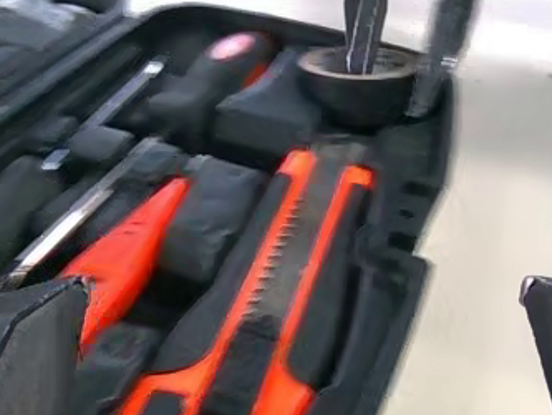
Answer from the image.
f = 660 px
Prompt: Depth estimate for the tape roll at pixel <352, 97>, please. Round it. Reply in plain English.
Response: The tape roll at pixel <352, 97> sits about 26 cm away.

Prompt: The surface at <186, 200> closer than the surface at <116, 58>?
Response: Yes.

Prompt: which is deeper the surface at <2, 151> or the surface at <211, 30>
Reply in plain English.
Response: It's the surface at <211, 30>.

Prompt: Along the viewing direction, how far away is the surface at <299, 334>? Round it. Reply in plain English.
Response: Its depth is about 17 cm.

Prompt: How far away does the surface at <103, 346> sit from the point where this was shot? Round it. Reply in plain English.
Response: Around 16 cm.

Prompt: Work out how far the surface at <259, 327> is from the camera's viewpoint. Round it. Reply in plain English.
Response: Estimated at 17 cm.

